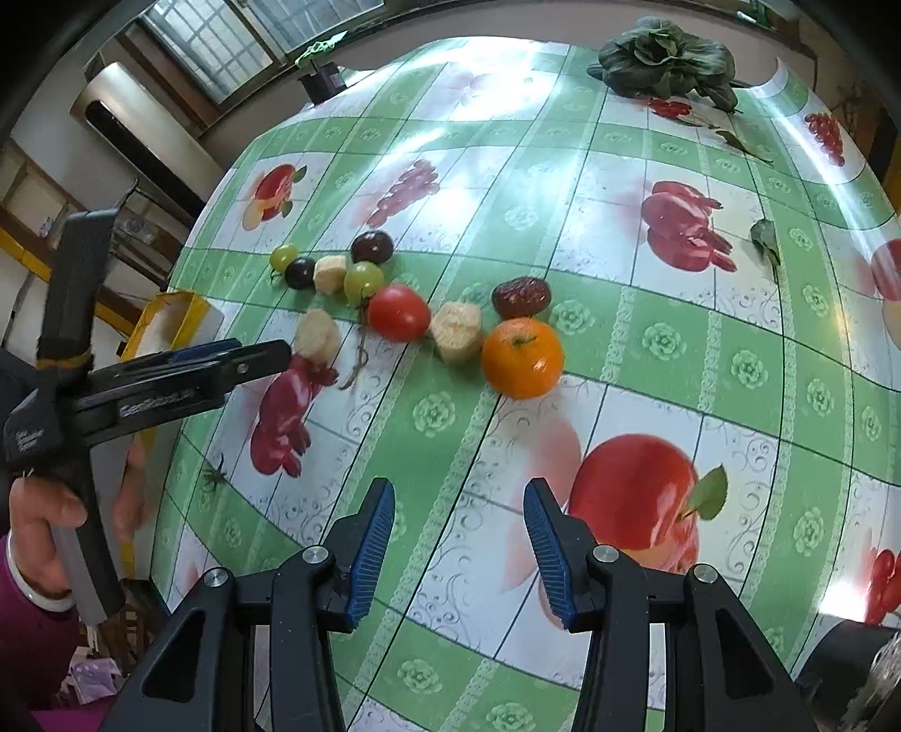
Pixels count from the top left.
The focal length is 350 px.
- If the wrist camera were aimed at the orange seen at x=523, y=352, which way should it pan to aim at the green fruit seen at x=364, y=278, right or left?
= left
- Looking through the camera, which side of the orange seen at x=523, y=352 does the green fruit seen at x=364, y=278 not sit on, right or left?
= right
